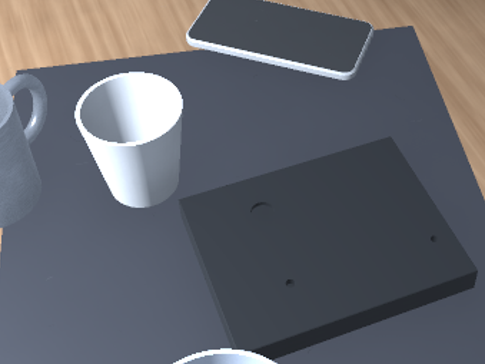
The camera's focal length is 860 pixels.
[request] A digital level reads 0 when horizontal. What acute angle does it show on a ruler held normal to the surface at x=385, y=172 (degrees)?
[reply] Approximately 90°.
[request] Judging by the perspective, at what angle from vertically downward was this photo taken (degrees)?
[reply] Approximately 41°.
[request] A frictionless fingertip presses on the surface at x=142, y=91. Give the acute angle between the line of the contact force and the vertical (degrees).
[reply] Approximately 81°.
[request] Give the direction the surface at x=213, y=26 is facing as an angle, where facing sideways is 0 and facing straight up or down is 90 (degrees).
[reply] Approximately 90°.
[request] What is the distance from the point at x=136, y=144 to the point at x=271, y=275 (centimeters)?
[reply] Approximately 12 cm.
